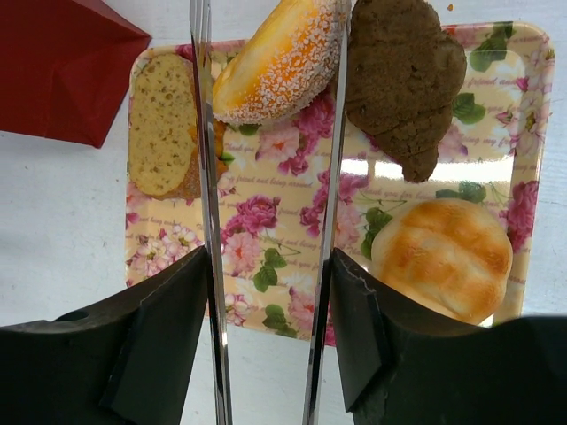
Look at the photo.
**Considering only the toast slice at (x=159, y=125) and the round bun at (x=443, y=257), is the round bun at (x=443, y=257) in the background or the foreground?
A. the background
B. the foreground**
B

**Sweeping a vertical line from the image's left edge toward its right, would it reach the toast slice at (x=159, y=125) before the round bun at (x=443, y=257)?
A. yes
B. no**
A

**Which way does the sesame roll at (x=283, y=57) slide in the picture if it's pulled toward the toast slice at (x=159, y=125), left or right?
A. right
B. left**
B

**If the photo is revealed on screen with an upward wipe, which of the round bun at (x=443, y=257) or the brown croissant at (x=402, y=88) shows up first?
A. the round bun
B. the brown croissant**
A

**Placing a thin print of this photo face up on a lightbox and looking down, which side would the brown croissant at (x=402, y=88) appear on: left or right?
A. right
B. left**
A

**If the brown croissant at (x=402, y=88) were moved halfway toward the sesame roll at (x=283, y=57), would it then be left of the sesame roll at (x=283, y=57) in the camera's view?
A. no
B. yes**
A

